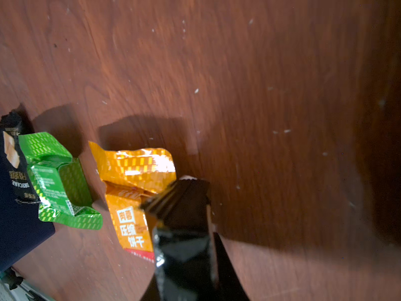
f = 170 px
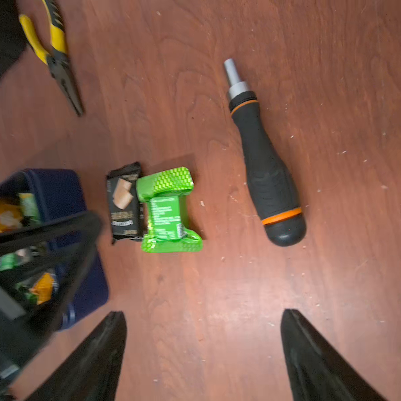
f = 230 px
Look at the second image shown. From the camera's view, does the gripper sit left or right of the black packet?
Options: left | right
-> right
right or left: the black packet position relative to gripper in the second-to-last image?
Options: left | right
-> left
